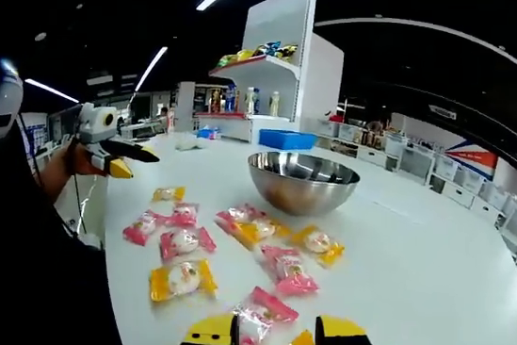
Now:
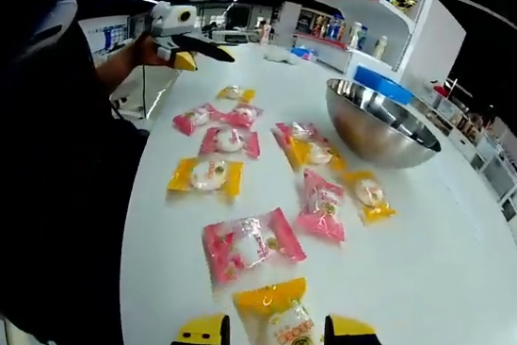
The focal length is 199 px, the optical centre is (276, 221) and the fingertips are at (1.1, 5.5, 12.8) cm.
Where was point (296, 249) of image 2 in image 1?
[287, 311]
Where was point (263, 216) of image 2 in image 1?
[248, 298]
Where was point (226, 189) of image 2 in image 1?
[205, 287]
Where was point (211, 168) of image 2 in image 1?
[184, 272]
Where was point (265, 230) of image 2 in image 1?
[255, 308]
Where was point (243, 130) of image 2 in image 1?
[191, 228]
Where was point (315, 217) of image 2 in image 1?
[288, 281]
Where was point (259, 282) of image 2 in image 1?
out of view
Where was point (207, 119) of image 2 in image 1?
[154, 225]
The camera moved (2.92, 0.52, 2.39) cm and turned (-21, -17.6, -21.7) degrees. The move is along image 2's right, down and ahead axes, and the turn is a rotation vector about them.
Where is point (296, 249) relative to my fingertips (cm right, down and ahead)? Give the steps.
In image 1: (287, 311)
Lens distortion: small
With the camera's turn undone = (287, 311) rotated by (21, 17.6, 21.7) degrees = (326, 245)
Parallax in x = 326 - 296 = 30 px
Pixels from centre = 326 - 276 = 50 px
Depth = (focal length * move right - pixels from centre * move ahead) / parallax = (199 * 2.92 - 50 * 2.39) / 30 = (581.08 - 119.5) / 30 = 461.58 / 30 = 15.4 cm
Right of the camera = (x - centre x) * depth / focal length = (296 - 276) * 15.4 / 199 = 1.5 cm
Down from the camera = (y - centre y) * depth / focal length = (249 - 221) * 15.4 / 199 = 2.2 cm
From the fingertips = (right, down, depth) - fingertips = (1.5, 2.2, 15.4) - (1.1, 5.5, 12.8) = (0.4, -3.3, 2.6) cm
Between the fingers? no
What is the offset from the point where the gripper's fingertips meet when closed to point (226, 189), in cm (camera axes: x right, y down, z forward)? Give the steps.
In image 1: (205, 287)
Lens distortion: too large to triangulate
Estimated depth: about 18.4 cm
Right of the camera = (x - centre x) * depth / focal length = (226 - 276) * 18.4 / 199 = -4.6 cm
Down from the camera = (y - centre y) * depth / focal length = (189 - 221) * 18.4 / 199 = -3.0 cm
From the fingertips = (right, down, depth) - fingertips = (-4.6, -3.0, 18.4) - (1.1, 5.5, 12.8) = (-5.7, -8.5, 5.6) cm
Between the fingers? no
